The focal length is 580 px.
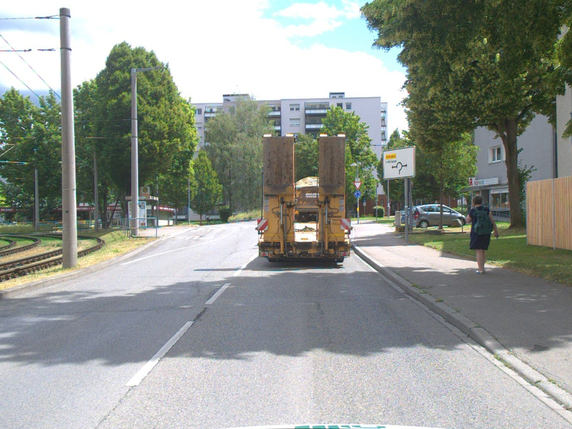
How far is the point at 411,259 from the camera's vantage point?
1688 cm

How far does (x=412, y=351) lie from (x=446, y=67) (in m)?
6.41

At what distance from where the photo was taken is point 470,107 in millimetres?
25516

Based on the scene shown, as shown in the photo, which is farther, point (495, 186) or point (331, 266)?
point (495, 186)

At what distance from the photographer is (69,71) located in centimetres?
1597

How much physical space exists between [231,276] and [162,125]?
3289 cm

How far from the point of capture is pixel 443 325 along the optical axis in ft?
25.7

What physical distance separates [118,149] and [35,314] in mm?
37160

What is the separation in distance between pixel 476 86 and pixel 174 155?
27.1 metres

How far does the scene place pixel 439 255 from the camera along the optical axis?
17.6 meters

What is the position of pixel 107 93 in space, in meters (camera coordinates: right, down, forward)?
(-14.51, -9.40, 47.60)

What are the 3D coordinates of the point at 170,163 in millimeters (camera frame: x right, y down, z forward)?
(-9124, -3846, 46001)

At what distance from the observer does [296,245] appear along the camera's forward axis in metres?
15.7

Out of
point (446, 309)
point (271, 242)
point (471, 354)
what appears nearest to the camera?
point (471, 354)

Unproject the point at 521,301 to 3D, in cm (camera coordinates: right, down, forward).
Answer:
(365, 128, 881)

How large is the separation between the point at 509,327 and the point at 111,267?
1202cm

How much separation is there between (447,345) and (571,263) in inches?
292

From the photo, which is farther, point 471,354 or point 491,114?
point 491,114

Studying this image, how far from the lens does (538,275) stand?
38.8 feet

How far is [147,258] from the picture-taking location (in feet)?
64.0

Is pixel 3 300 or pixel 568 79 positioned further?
pixel 568 79

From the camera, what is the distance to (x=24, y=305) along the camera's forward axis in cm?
958

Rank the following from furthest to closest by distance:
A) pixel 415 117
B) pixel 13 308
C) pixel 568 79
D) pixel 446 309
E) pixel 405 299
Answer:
pixel 415 117, pixel 568 79, pixel 405 299, pixel 13 308, pixel 446 309
